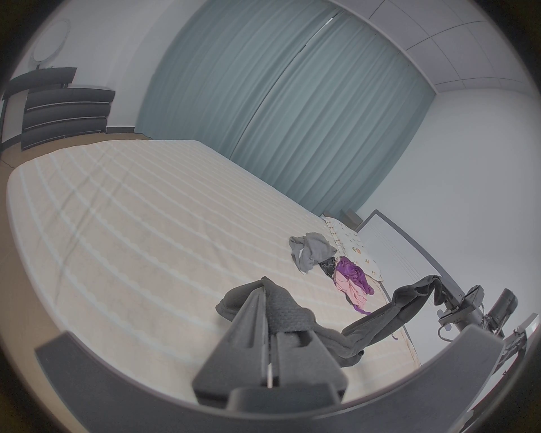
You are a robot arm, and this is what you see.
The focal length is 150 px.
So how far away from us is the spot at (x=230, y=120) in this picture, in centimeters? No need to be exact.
Approximately 141 centimeters.
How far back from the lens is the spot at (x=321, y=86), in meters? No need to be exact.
Approximately 1.18 meters.
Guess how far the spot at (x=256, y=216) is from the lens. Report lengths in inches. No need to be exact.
Approximately 29 inches.
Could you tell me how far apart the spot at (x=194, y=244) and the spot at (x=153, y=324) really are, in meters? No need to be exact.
Approximately 0.23 meters.
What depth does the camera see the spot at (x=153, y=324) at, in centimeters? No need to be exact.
Approximately 18 centimeters.
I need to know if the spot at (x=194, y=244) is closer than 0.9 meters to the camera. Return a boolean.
True
